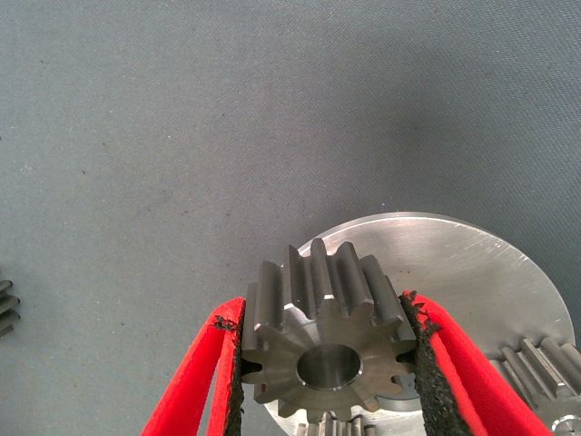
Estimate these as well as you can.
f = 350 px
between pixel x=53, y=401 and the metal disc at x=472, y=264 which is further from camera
pixel x=53, y=401
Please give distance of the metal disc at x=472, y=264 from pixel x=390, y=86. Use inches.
~3.1 inches
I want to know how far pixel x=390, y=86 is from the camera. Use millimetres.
~135 millimetres
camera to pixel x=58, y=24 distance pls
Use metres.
~0.147 metres
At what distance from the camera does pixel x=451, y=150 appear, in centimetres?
~13.9 centimetres
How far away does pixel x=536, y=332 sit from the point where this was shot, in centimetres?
~14.2 centimetres
